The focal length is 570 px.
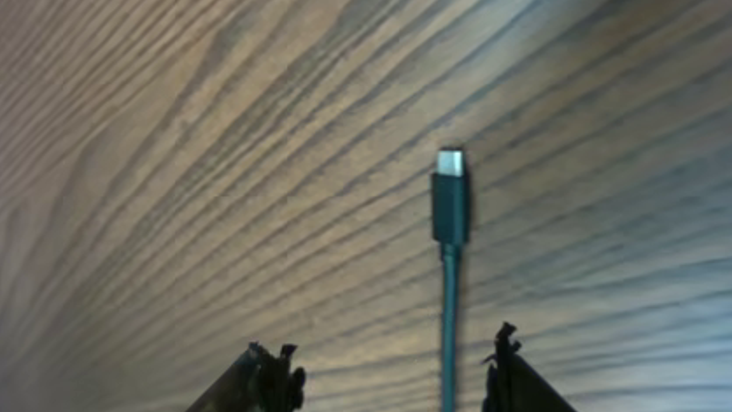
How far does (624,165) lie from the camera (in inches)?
5.62

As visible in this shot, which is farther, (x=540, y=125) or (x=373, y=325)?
(x=373, y=325)

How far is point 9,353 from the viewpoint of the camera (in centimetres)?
36.2

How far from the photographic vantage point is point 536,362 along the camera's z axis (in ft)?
0.585

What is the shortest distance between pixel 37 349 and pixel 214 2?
0.838 ft

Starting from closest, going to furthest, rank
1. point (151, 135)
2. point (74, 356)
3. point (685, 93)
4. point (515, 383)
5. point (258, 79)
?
1. point (515, 383)
2. point (685, 93)
3. point (258, 79)
4. point (151, 135)
5. point (74, 356)

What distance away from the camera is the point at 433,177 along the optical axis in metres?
0.166

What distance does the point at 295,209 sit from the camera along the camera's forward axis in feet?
0.667

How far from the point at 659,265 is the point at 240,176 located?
14.1cm

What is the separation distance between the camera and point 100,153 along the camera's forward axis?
24.6cm

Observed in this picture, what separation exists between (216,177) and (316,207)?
0.146 feet

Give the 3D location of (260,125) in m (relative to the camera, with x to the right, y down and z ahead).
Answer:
(-0.036, -0.028, 0.196)

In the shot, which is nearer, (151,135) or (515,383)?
(515,383)

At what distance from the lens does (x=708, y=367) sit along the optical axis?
152mm

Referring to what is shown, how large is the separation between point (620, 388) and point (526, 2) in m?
0.115

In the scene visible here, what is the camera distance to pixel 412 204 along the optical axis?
0.179 m

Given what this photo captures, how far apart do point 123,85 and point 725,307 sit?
0.216 m

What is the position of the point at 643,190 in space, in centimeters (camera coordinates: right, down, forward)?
(7.2, -0.4, 14.3)

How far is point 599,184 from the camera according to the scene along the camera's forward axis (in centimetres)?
14.8

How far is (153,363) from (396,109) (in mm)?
194

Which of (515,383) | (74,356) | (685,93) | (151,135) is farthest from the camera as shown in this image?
(74,356)

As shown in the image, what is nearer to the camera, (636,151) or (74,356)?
(636,151)

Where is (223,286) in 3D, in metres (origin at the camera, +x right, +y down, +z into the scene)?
(-0.058, 0.033, 0.239)
